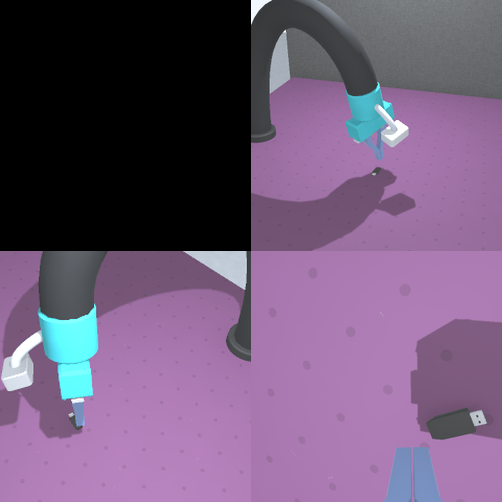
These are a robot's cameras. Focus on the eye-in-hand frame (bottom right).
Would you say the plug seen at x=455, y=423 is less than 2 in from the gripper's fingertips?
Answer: Yep
